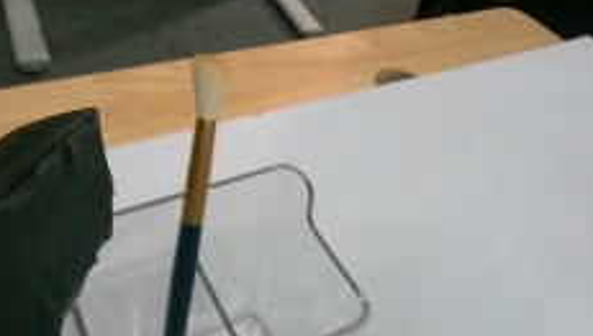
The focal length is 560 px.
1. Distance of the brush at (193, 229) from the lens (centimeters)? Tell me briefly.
Close to 18.9cm.
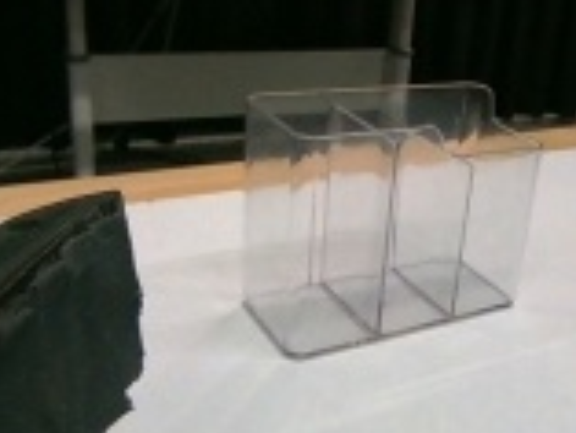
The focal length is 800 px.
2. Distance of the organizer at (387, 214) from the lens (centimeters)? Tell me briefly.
Close to 33.8cm.
